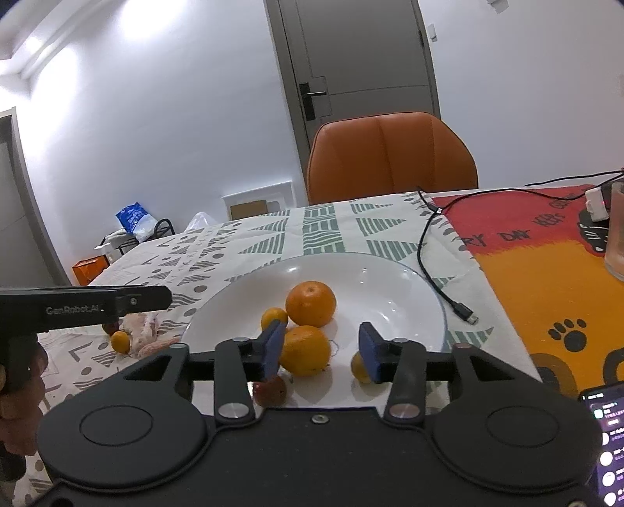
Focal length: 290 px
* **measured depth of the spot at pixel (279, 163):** 1689 millimetres
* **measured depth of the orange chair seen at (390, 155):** 777 millimetres
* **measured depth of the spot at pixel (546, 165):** 683 millimetres
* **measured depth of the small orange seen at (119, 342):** 259 millimetres
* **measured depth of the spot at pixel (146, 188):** 1776 millimetres
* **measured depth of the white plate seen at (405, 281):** 234 millimetres
